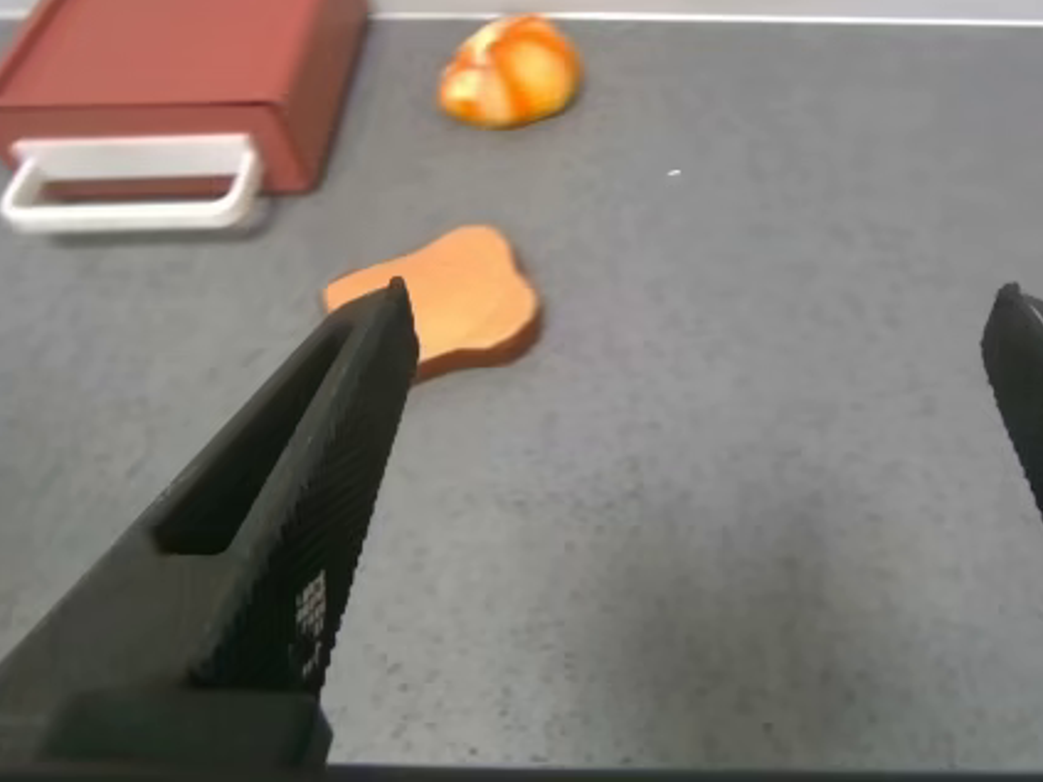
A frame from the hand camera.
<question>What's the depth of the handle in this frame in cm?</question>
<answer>50.4 cm, roughly.</answer>
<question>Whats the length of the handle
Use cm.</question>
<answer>It's 15.7 cm long.</answer>
